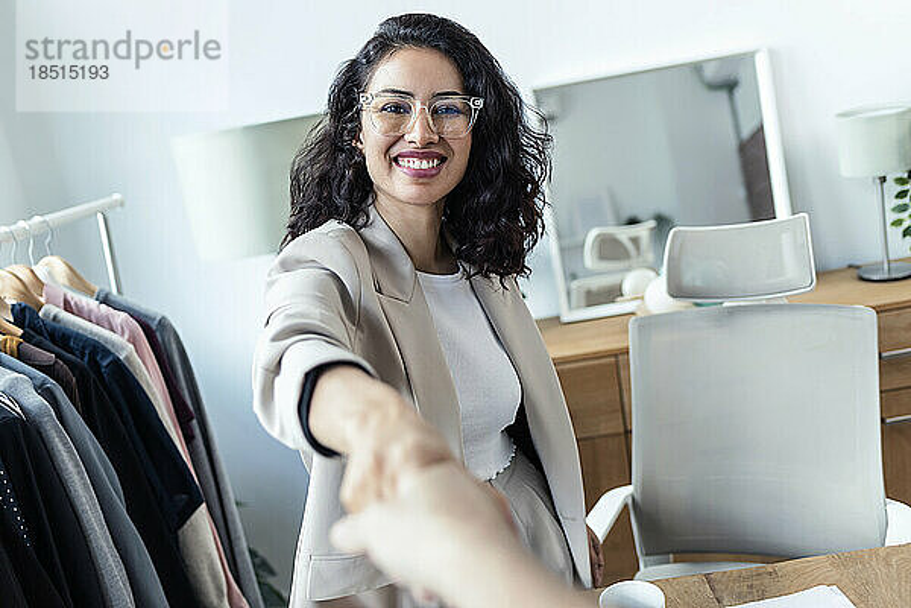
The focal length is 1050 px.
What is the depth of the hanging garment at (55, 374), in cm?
170.3
